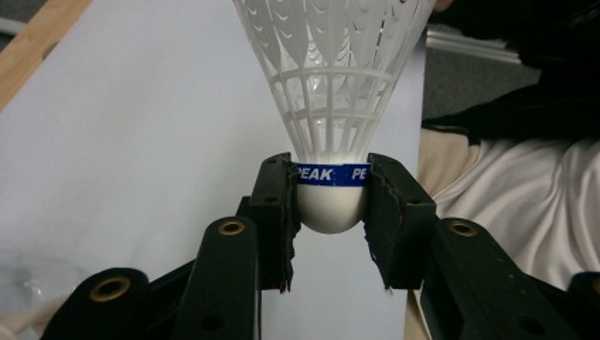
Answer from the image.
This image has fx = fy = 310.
The camera is separated from point 106,224 by 309 millimeters.
Of point 43,75 and point 367,16, nearest the camera position is point 367,16.
Between point 554,163 and point 112,46, the one lying at greater depth is point 112,46.
Measured in 3D, the distance from point 554,163 to point 43,75 is 622 millimeters.
Of point 149,234 and point 446,189, the more remote from the camera is point 446,189.
Going straight from point 106,224 to point 446,189 covers 382 millimeters.
